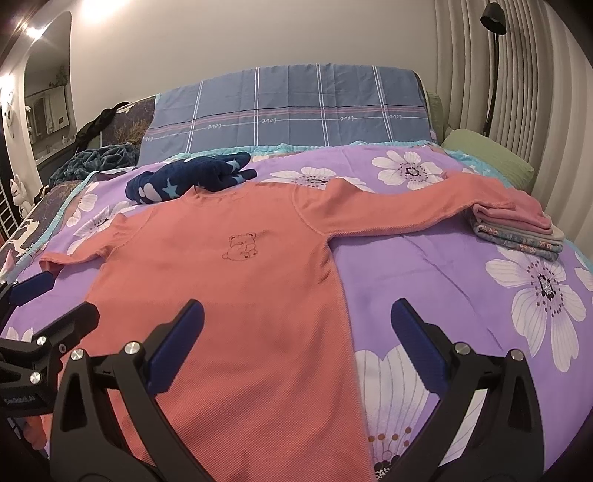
(1) Estimate how far from the lens the spot at (237, 145) is. Give it in meters. Reply in plain English.
Solution: It's 0.917 m away.
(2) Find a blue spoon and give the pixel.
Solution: I can't see the blue spoon here.
(3) what's the real distance the spot at (111, 271) to the small bear motif seen at (240, 246)
Give it in meters. Reply in plain English.
Solution: Best guess: 0.230 m.
(4) Do you have the green pillow in sight?
Solution: Yes
